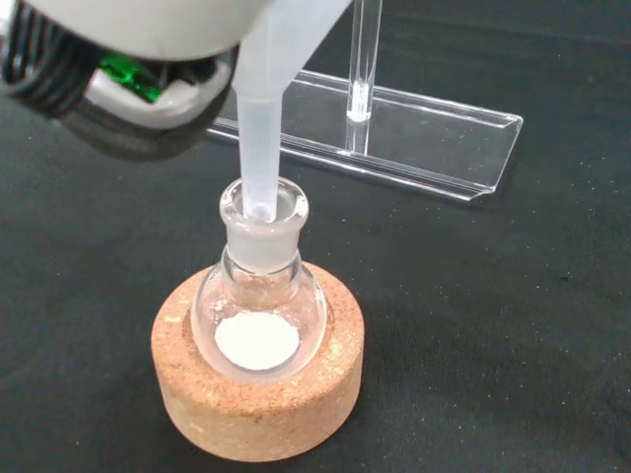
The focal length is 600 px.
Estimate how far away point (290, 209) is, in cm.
18.7
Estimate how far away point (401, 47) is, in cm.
51.2
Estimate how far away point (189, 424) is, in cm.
21.1
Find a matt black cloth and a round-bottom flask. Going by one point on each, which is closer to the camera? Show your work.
Matt black cloth: at (494, 303), depth ≈ 27.9 cm
Round-bottom flask: at (259, 305), depth ≈ 21.1 cm
Depths: 21.1 < 27.9
Closer to the camera: round-bottom flask
